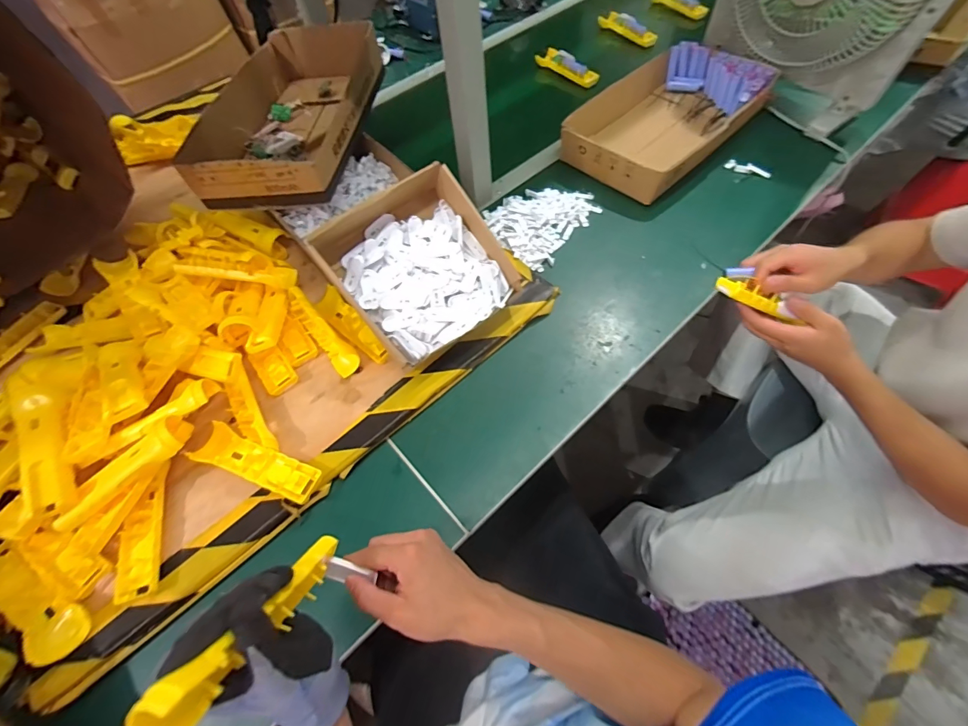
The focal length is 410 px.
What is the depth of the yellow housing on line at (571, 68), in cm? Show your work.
Edges: (536, 55), (596, 84)
True span: about 15.5 cm
Span in the image = sqrt((596 - 536)^2 + (84 - 55)^2) = 67 px
Depth = focal length * true span / span in the image = 410 * 15.5 / 67 = 94.9 cm
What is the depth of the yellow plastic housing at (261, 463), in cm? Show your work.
Edges: (205, 441), (316, 487)
True span: about 15.0 cm
Span in the image = sqrt((316 - 205)^2 + (487 - 441)^2) = 120 px
Depth = focal length * true span / span in the image = 410 * 15.0 / 120 = 51.2 cm
